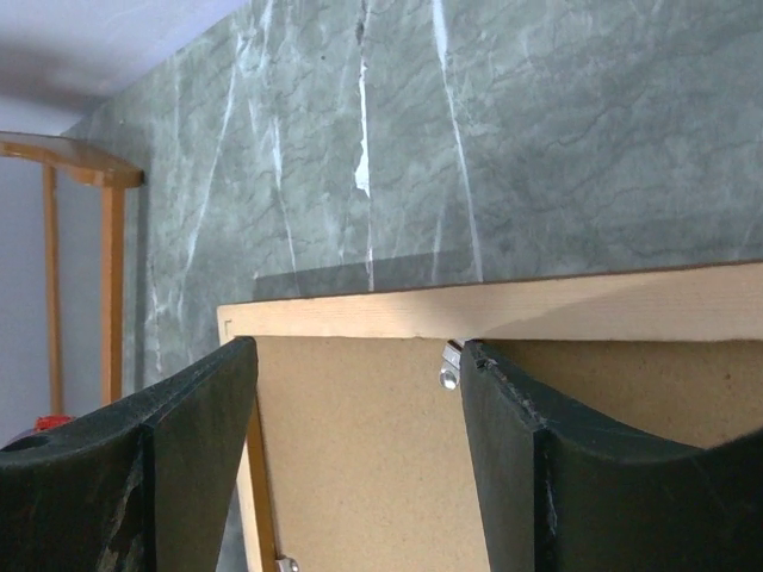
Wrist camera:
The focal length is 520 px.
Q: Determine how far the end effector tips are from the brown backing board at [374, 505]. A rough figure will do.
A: The fingertips are 8 cm from the brown backing board at [374, 505].
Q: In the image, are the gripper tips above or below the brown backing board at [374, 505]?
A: In the image, the gripper tips are above the brown backing board at [374, 505].
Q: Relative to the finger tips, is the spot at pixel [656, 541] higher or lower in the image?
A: The spot at pixel [656, 541] is lower in the image.
